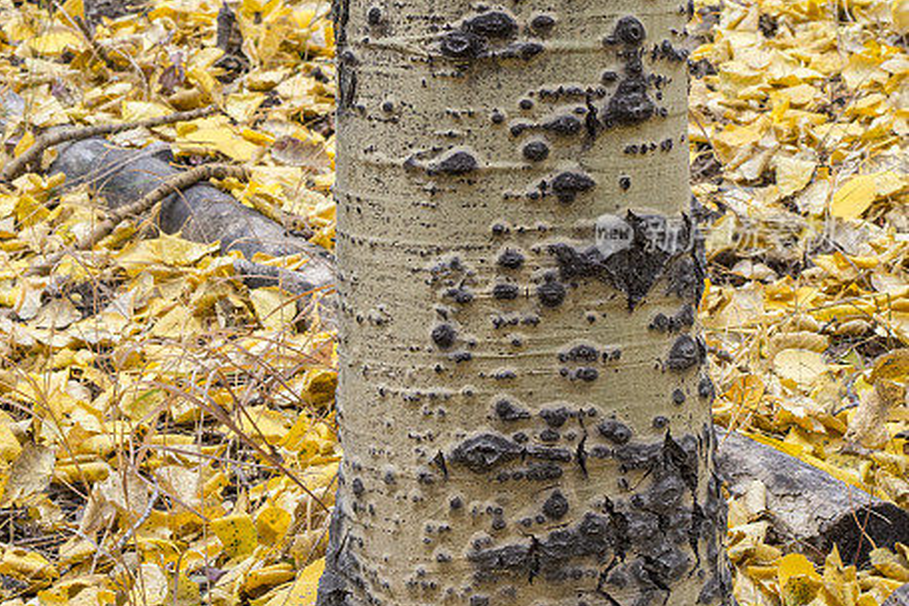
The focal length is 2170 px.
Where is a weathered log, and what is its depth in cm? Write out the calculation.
Pixel: (192, 210)
Edge pixels: (62, 148), (331, 278)
Size in pixels = √((331 - 62)² + (278 - 148)²) = 299 px
True size ≈ 26.9 cm
Distance from the camera = focal length · true size / size in pixels = 2170 · 26.9 / 299 = 195.2 cm
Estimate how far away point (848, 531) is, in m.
1.535
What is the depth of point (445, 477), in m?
1.332
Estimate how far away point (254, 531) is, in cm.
159.4
